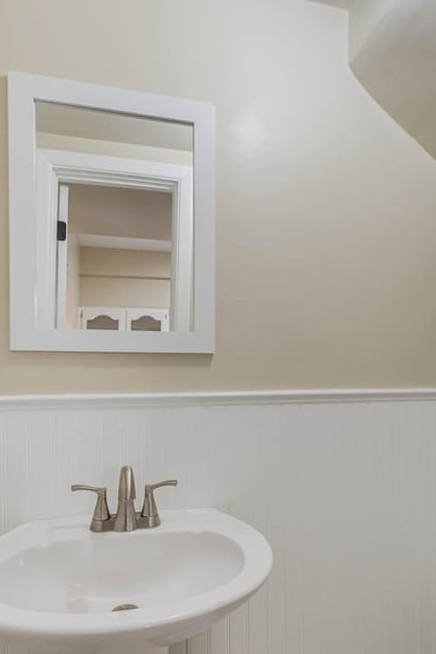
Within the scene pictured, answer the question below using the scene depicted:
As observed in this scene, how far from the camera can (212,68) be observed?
138 cm

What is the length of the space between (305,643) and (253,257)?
107cm

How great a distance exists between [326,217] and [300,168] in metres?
0.15

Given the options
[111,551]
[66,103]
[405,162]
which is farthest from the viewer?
[405,162]

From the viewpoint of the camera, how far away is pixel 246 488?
129 centimetres

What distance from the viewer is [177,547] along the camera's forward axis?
1094 mm

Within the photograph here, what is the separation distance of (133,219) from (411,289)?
0.82 meters

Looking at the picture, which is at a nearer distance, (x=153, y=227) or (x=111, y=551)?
(x=111, y=551)

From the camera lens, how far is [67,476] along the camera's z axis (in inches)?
46.6

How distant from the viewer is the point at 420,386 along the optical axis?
4.75 ft

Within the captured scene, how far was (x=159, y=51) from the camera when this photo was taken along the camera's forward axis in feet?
4.43

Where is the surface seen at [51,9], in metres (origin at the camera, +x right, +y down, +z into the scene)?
(-0.40, -0.75, 1.29)

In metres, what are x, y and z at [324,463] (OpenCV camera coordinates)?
(0.30, 0.39, 1.35)

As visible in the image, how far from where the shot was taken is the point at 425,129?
1.48 m

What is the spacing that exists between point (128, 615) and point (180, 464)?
1.79 feet

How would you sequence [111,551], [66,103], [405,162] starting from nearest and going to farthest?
1. [111,551]
2. [66,103]
3. [405,162]

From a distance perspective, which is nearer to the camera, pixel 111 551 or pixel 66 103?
pixel 111 551

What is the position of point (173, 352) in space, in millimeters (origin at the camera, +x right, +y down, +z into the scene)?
(-115, 71, 1271)

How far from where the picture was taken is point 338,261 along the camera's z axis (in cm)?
142

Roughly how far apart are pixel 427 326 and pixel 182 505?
891 millimetres

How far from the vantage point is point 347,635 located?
129cm

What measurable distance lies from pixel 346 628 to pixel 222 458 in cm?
62
